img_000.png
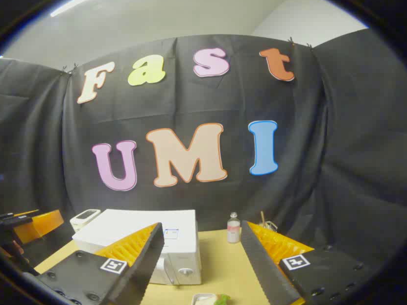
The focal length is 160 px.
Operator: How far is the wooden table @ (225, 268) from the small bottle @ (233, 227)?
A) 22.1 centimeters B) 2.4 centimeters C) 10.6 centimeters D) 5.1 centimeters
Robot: A
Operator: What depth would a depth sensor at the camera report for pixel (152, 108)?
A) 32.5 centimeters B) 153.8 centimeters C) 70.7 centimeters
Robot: C
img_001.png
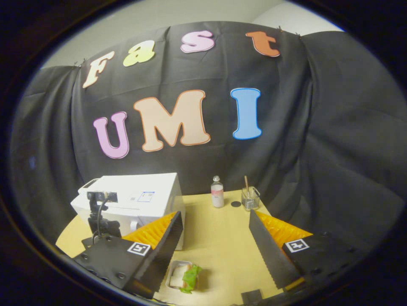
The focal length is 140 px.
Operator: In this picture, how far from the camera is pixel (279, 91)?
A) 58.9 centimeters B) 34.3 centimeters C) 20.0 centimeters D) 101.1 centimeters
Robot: A
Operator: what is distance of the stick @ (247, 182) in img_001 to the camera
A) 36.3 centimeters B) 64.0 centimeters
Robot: B
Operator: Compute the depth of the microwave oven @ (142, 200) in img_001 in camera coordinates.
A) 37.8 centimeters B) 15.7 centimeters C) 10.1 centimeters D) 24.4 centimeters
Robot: A
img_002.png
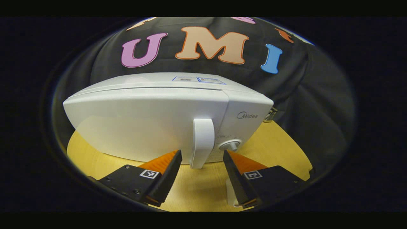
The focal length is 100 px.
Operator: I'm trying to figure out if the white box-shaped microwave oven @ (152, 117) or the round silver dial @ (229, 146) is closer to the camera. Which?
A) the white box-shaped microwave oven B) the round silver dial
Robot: A
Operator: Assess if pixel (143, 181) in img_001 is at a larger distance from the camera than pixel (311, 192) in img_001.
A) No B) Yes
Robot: A
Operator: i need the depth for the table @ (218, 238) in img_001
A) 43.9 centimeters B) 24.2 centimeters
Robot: A
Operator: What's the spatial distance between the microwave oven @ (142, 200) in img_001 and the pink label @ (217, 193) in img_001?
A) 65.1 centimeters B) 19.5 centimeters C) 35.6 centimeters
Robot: C
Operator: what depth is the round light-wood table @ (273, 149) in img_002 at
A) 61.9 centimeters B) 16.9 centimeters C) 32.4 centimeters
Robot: C
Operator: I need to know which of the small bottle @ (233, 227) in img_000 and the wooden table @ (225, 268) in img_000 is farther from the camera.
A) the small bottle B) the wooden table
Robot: A
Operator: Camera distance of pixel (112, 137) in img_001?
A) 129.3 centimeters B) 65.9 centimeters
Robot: B
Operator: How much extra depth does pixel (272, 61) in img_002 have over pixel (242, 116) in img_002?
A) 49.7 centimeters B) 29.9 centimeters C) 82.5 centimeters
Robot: B
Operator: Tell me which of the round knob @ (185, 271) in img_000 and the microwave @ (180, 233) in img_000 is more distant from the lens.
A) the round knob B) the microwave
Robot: B
